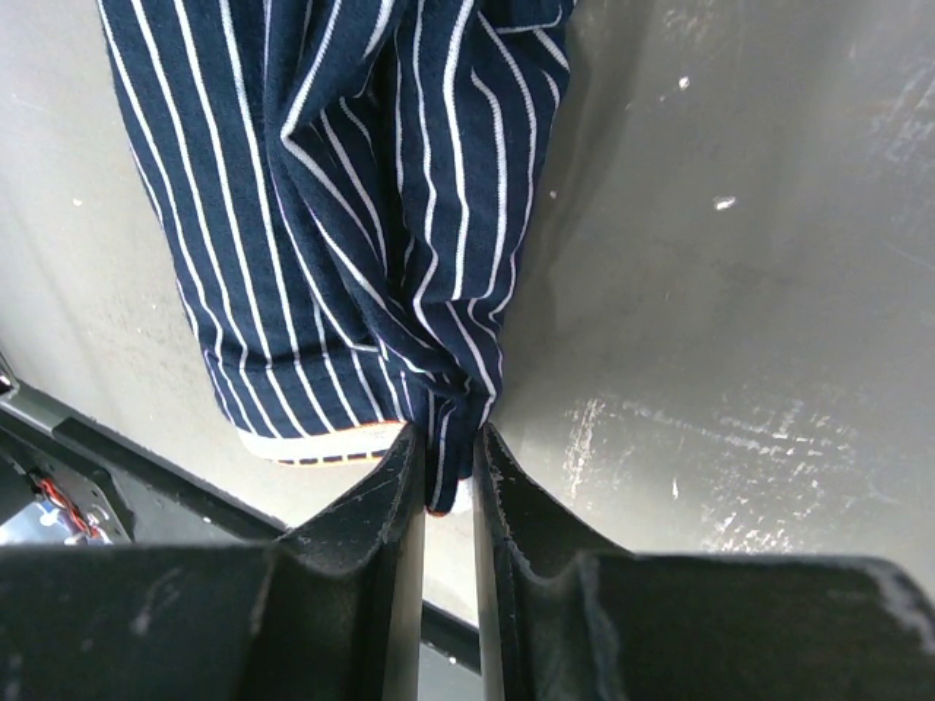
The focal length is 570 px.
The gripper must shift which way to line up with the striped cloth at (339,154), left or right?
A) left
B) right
A) left
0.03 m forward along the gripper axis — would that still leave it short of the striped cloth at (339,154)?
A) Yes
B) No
B) No
